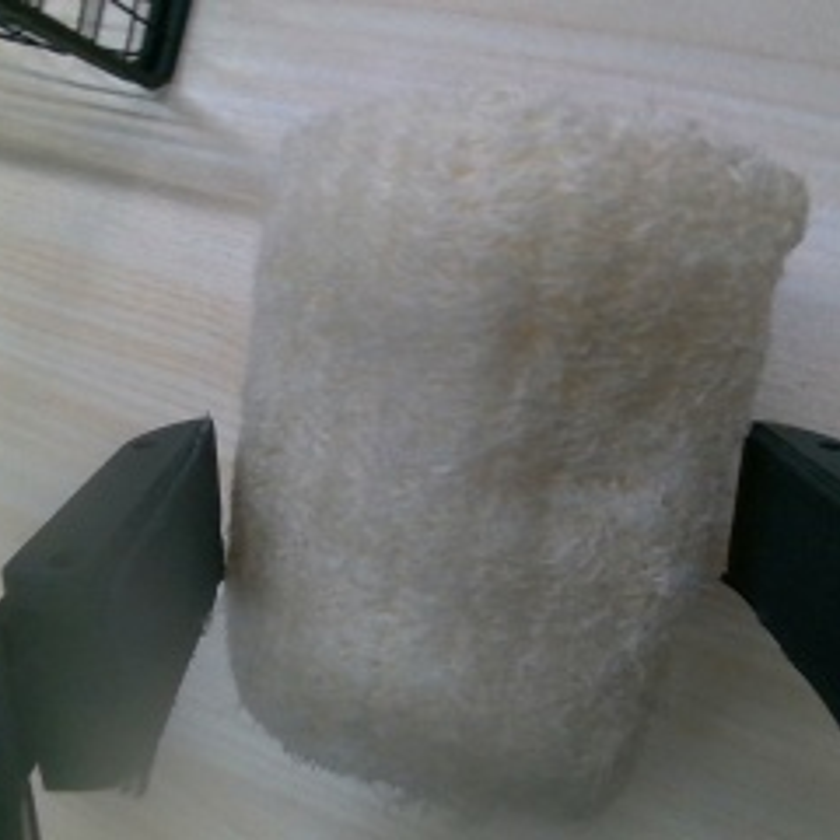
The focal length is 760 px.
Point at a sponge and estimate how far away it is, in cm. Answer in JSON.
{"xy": [526, 250], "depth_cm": 6.9}
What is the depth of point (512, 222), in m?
0.068
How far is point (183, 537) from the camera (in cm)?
8.5
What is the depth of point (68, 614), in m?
0.066
